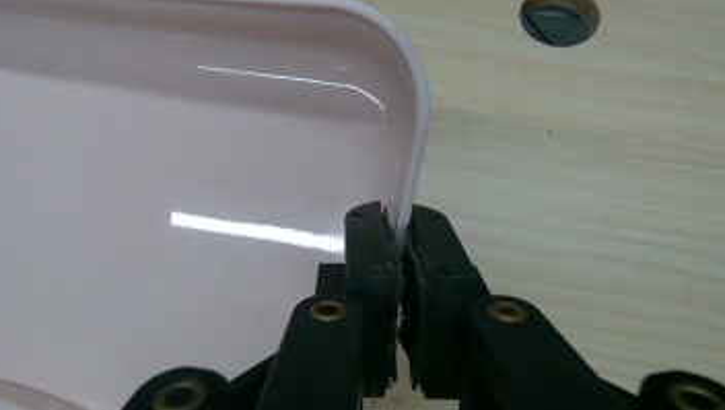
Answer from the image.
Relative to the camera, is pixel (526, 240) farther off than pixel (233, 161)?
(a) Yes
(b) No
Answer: (a) Yes
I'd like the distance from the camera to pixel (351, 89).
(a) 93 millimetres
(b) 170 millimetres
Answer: (b) 170 millimetres
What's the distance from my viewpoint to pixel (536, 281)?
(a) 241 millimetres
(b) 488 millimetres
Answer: (a) 241 millimetres
